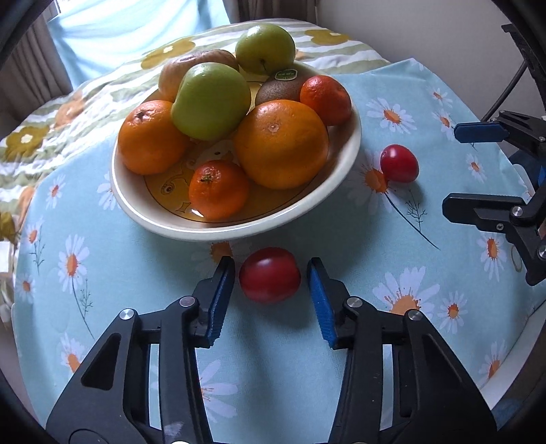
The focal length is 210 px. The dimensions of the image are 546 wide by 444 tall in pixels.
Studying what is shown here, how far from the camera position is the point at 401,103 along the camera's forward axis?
199 millimetres

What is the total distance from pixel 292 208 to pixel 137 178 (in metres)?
0.124

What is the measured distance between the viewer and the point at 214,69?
0.102 meters

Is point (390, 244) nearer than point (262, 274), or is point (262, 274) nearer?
point (262, 274)

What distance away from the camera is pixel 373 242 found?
132 mm

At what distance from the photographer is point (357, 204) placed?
14.4 centimetres

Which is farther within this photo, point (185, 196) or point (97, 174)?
point (97, 174)

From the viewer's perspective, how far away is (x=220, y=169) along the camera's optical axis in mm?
114

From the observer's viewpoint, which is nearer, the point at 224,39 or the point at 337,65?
the point at 337,65

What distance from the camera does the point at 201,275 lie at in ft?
0.417

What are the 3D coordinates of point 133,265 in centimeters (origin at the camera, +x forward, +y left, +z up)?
(12.9, 10.4, -4.3)

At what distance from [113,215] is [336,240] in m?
0.183

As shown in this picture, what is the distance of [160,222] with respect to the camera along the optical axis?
0.355 feet

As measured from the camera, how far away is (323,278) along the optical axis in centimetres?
9.5

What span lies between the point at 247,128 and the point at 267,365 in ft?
0.464

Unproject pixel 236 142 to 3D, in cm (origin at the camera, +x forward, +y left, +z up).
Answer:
(11.9, 2.0, 3.9)

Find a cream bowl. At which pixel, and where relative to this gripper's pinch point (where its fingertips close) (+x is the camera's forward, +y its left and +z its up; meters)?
(345, 171), offset (-0.017, -0.042, 0.056)

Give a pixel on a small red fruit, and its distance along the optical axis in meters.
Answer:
[270, 275], 0.100 meters

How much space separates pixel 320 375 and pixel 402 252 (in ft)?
0.328
